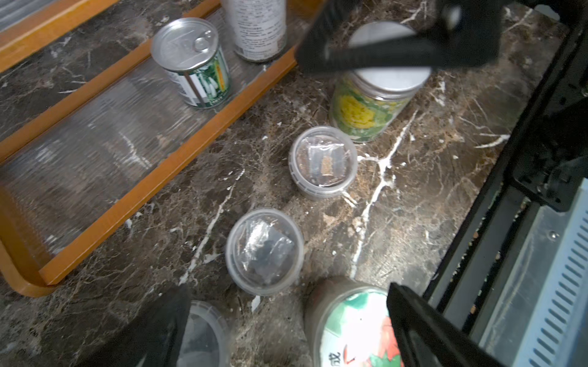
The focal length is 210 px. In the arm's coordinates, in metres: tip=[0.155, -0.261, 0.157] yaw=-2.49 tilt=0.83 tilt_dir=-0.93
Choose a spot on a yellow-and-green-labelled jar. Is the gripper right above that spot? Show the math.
Yellow-and-green-labelled jar: at (365, 111)
Spot straight below the gripper: (288, 279)
Offset right in the image ≈ 0.085 m
Offset up in the image ≈ 0.156 m
Image right, in the arm's axes = (cos(yaw), sin(yaw)) = (cos(-2.49), sin(-2.49)) = (-0.795, -0.606)
Image up, in the arm's axes = (-sin(yaw), cos(yaw)) = (0.606, -0.795)
Move = offset right × image right + offset up × image up = 0.085 × (-0.795, -0.606) + 0.156 × (0.606, -0.795) = (0.027, -0.176) m
Target = tip + move = (0.155, -0.261) + (0.027, -0.176) = (0.182, -0.437) m
Length of the move = √(0.027² + (-0.176)²) = 0.178 m
Lined up (within 0.02 m)? 0.178 ≥ 0.02, so no
